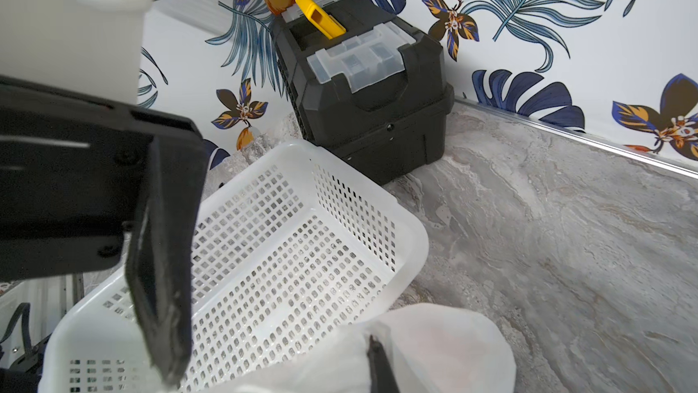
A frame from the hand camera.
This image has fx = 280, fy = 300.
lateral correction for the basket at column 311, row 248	left
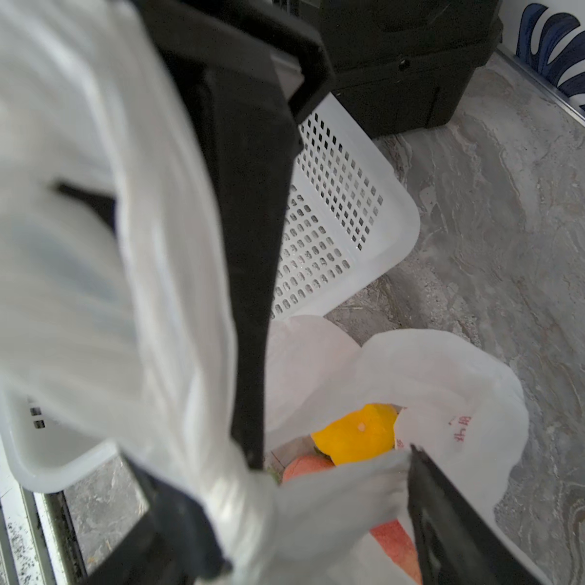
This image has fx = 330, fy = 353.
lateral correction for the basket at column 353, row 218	right
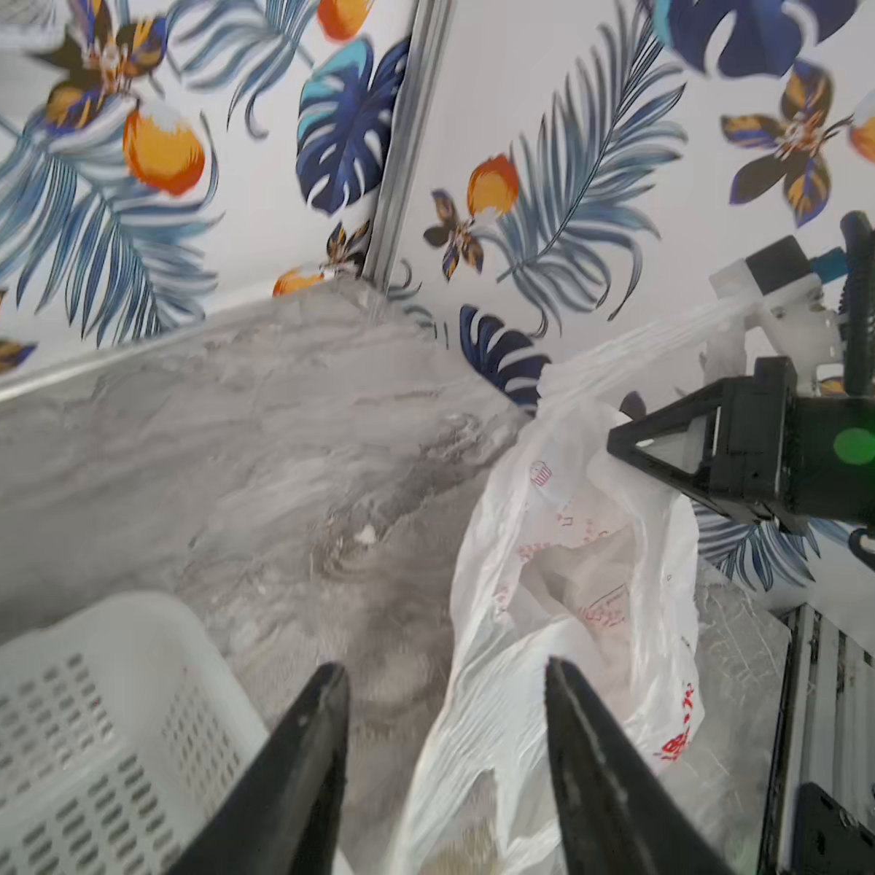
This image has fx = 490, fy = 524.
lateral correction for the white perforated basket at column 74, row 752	left
